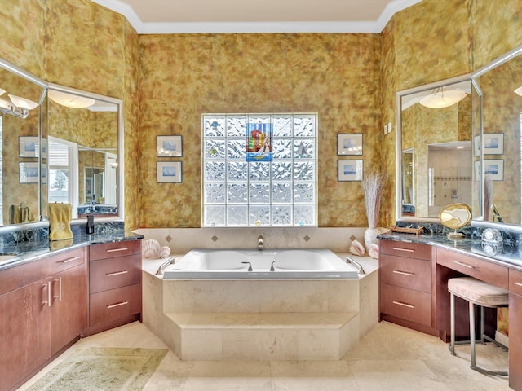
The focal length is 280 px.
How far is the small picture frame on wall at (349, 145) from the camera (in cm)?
332.4
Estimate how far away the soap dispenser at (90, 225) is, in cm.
275.8
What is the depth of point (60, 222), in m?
2.480
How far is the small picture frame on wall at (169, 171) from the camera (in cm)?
335.2
